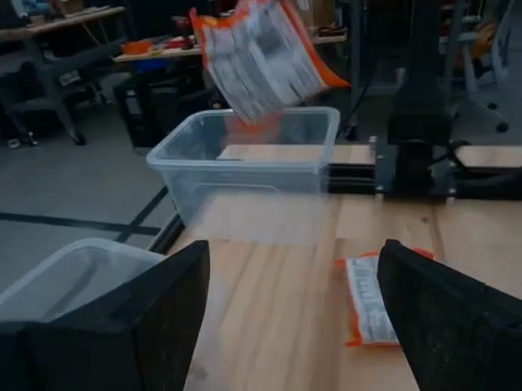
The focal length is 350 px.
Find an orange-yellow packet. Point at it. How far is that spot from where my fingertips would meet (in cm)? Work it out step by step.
Where the fingertips would meet: at (300, 260), depth ~ 11.0 cm
Orange-yellow packet: at (269, 71), depth ~ 32.2 cm
Forward = object depth - fingertip depth = 32.2 - 11.0 = 21.2 cm
Right of the fingertips ~ -0.9 cm
Down from the fingertips ~ -13.6 cm
Total distance = sqrt(forward**2 + right**2 + down**2) = sqrt(21.2**2 + (-0.9)**2 + (-13.6)**2) = 25.2 cm
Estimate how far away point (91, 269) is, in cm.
34.9
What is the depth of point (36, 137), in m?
3.489
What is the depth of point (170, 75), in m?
2.977
